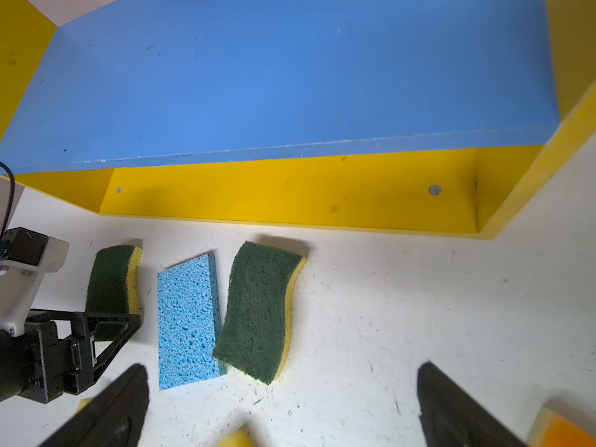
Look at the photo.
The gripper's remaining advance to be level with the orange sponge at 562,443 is 2.8 cm.
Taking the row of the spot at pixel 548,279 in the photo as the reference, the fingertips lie below it.
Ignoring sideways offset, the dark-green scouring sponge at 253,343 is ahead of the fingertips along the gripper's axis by 11.4 cm.
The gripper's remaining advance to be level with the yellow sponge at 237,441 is 6.6 cm.
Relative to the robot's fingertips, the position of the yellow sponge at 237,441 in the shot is lower.
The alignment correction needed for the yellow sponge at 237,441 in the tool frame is 3.9 cm left and 16.9 cm down.
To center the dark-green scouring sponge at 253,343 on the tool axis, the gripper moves 2.8 cm left and 11.6 cm down.
